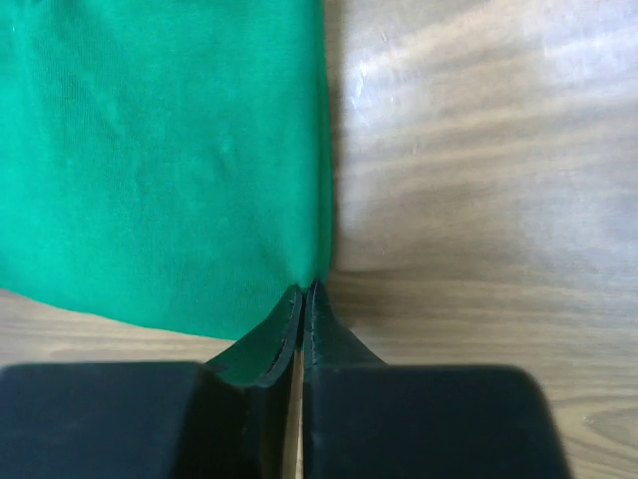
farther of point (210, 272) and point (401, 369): Point (210, 272)
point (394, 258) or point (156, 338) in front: Point (394, 258)
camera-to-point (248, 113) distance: 131 mm
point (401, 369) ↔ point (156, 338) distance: 188 mm
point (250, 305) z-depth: 155 mm
